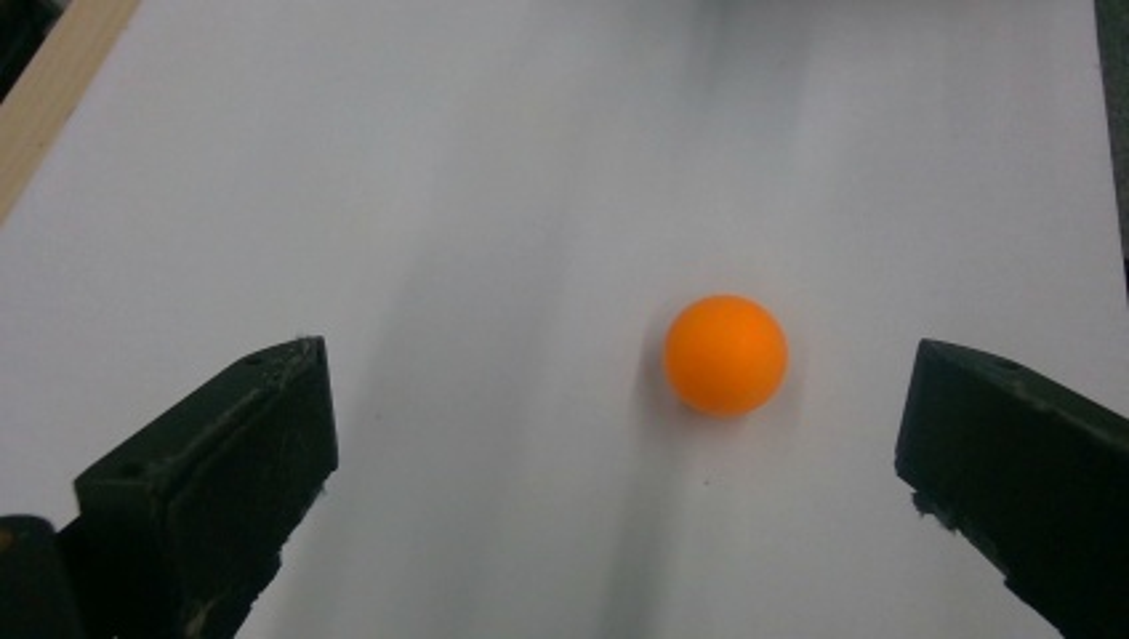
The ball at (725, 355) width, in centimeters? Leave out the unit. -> 4.1
